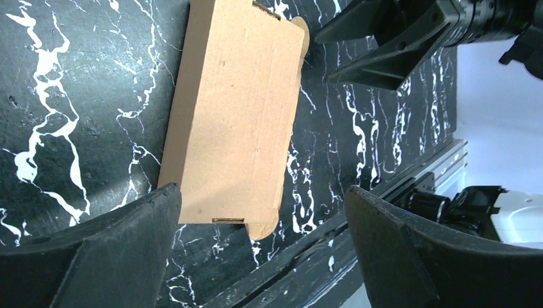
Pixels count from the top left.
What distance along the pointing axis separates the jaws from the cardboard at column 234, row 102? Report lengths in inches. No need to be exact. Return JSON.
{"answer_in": 4}
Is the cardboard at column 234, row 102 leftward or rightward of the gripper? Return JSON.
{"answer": "left"}
